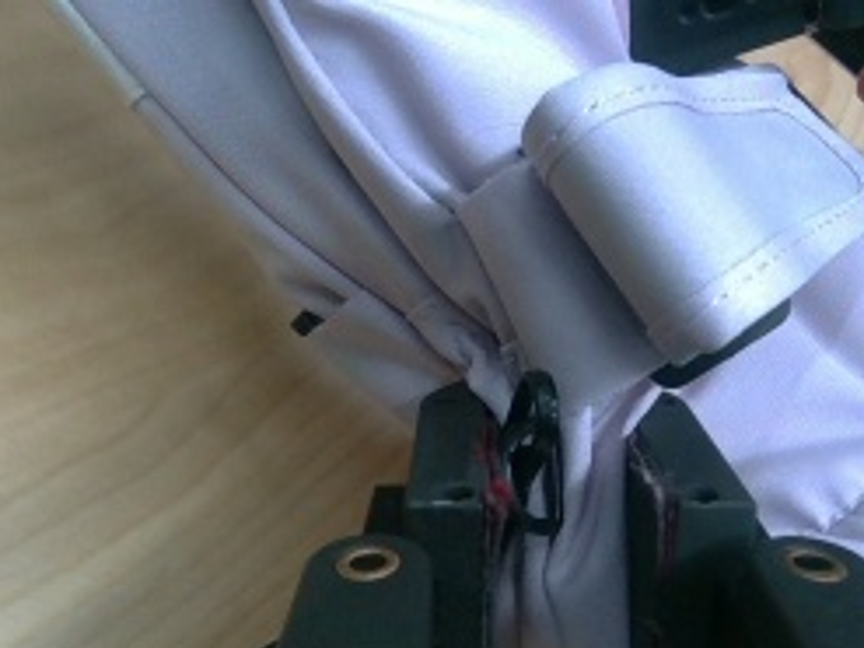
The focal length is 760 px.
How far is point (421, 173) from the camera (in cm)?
9.7
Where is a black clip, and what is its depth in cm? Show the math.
Location: (529, 443)
Edge pixels: (529, 373), (529, 530)
Size in pixels = 530 - 373 = 157 px
Real size ≈ 1.9 cm
Depth = focal length · real size / size in pixels = 760 · 1.9 / 157 = 9.2 cm
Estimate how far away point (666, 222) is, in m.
0.079
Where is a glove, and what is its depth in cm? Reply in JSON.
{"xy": [519, 204], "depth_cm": 8.9}
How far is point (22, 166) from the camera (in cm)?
19.1
